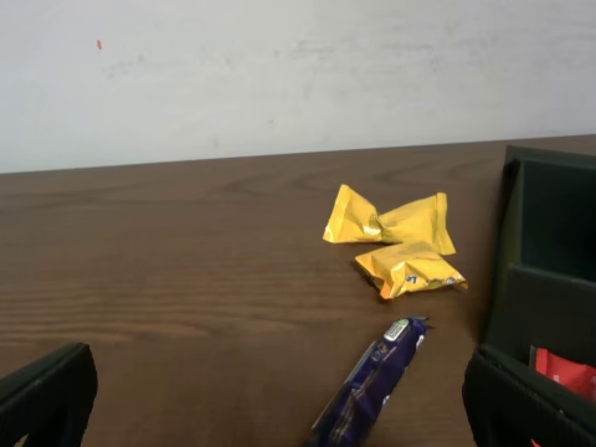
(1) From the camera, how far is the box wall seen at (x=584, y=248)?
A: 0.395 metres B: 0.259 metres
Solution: A: 0.395 metres
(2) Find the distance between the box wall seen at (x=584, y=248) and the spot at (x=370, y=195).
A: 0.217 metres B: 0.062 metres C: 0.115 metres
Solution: A: 0.217 metres
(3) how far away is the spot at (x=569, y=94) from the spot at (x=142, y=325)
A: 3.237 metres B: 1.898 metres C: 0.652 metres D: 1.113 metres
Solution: C: 0.652 metres
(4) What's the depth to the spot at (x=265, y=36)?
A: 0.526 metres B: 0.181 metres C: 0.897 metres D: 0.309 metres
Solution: A: 0.526 metres
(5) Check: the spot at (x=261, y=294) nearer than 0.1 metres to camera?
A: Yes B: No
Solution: B: No
